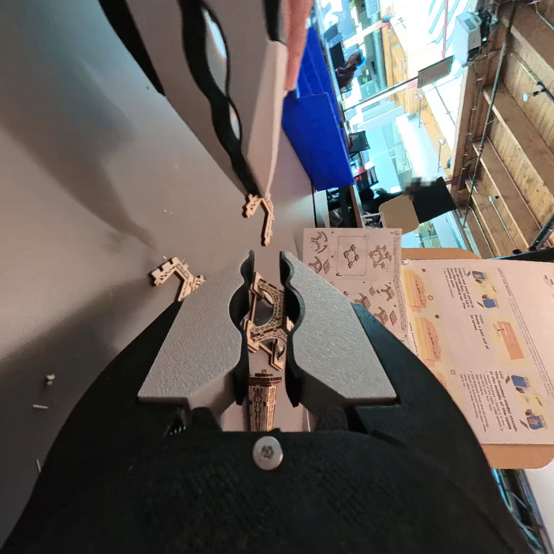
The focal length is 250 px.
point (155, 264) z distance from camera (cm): 16
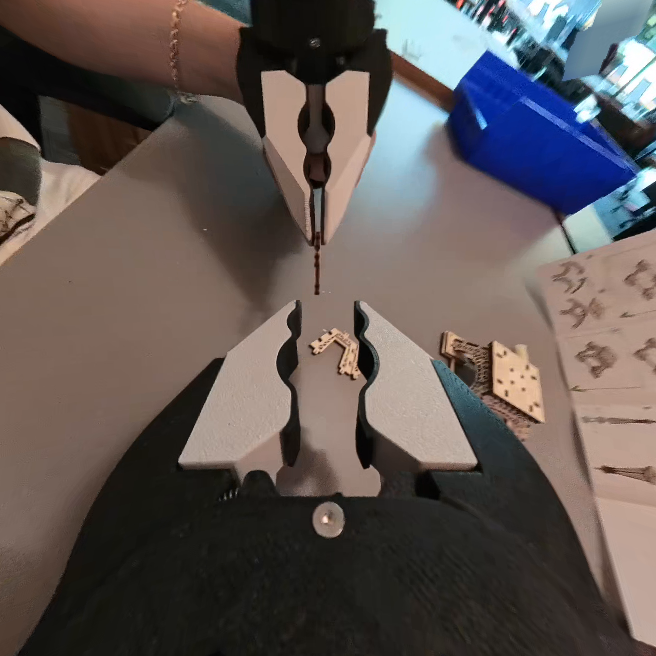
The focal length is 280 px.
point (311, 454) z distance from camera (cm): 16
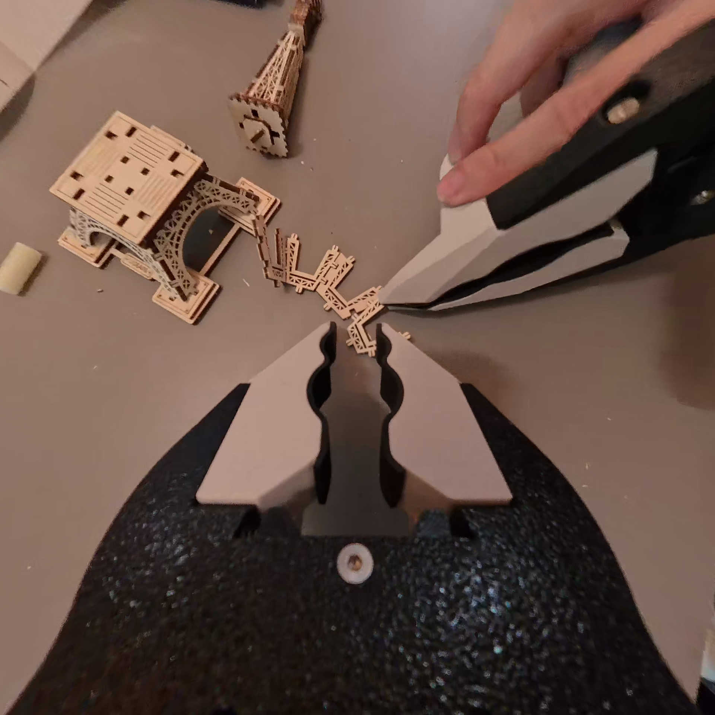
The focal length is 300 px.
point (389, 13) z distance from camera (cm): 19
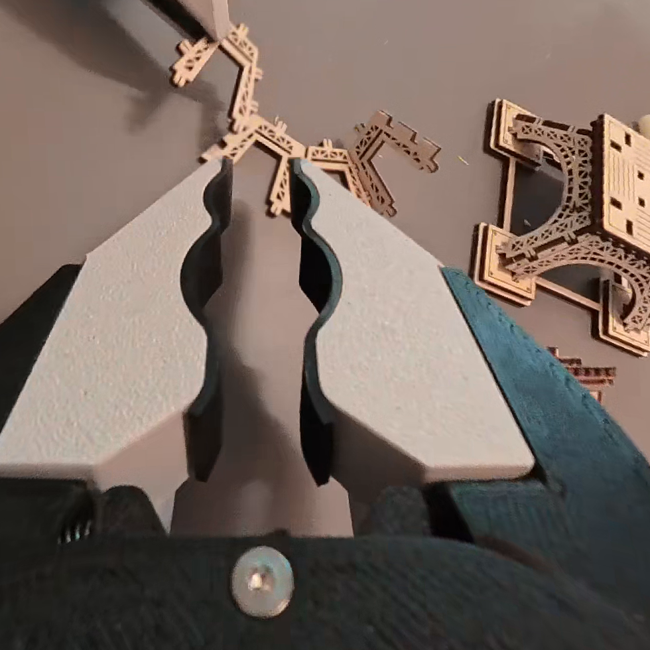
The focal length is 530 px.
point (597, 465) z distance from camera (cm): 7
